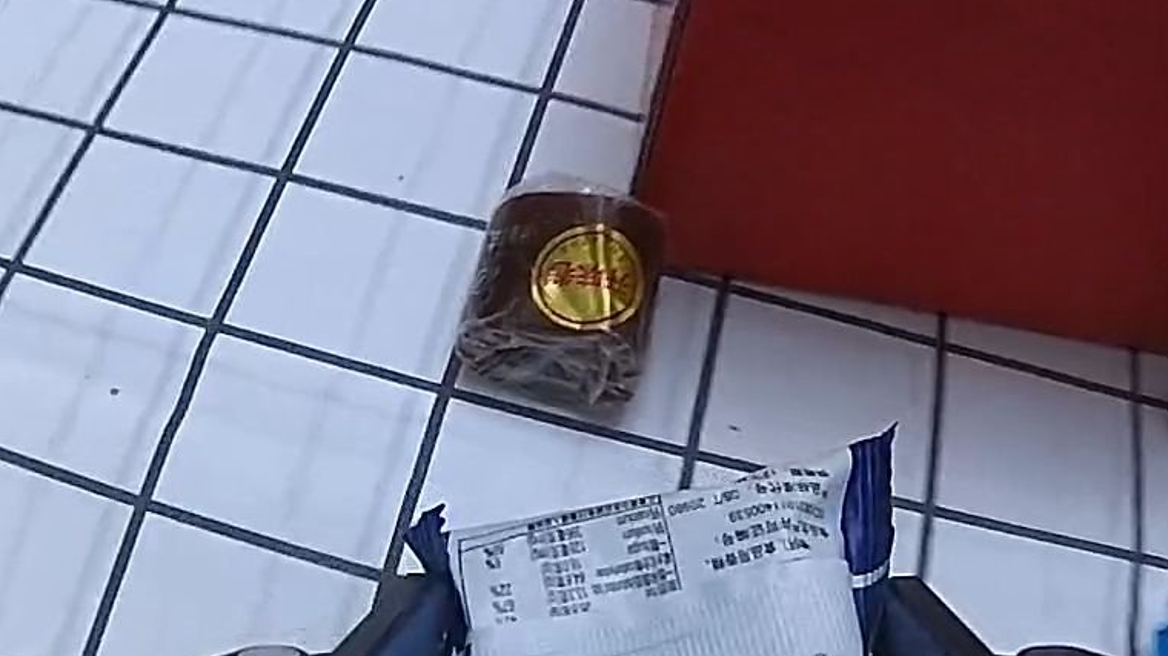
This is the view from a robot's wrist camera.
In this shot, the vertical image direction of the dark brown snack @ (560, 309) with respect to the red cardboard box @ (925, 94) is down.
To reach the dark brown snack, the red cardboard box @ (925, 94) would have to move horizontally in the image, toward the left.
